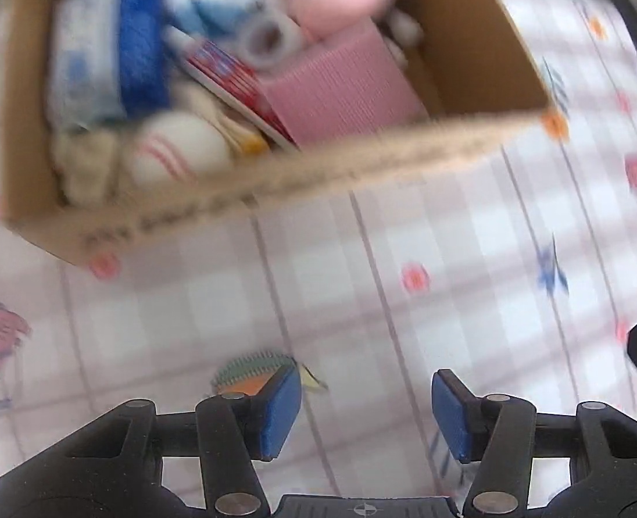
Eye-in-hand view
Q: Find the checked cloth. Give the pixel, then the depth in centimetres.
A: column 423, row 253, 31.0 cm
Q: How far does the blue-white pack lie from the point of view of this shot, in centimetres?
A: 21.8 cm
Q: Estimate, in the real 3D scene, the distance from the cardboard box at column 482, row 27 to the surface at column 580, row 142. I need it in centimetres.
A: 18.0 cm
